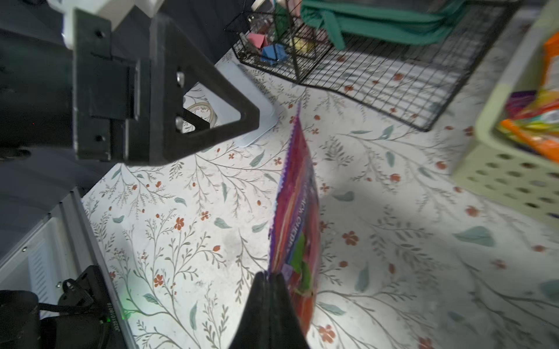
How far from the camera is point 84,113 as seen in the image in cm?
8.9

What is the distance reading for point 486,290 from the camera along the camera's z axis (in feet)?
0.622

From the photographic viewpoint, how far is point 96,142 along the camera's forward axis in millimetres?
92

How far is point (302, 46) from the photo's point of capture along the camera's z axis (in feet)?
1.267

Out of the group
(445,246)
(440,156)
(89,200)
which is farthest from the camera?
(89,200)

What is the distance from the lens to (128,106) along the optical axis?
3.85 inches

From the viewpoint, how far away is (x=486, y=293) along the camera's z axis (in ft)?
0.620

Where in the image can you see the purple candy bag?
[297,211]

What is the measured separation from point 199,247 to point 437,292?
29.0 cm

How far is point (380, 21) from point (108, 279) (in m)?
0.505

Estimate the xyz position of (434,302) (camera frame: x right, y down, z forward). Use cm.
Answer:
(16.4, 12.3, 19.6)

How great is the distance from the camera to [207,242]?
28.7 centimetres

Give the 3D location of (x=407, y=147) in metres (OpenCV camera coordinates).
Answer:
(0.186, -0.031, 0.267)

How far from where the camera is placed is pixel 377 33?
9.01 inches

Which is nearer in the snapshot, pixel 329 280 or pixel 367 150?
pixel 329 280

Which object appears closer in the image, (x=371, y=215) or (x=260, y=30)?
(x=371, y=215)

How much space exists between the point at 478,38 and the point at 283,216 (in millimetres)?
430

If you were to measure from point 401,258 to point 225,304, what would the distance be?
216 millimetres
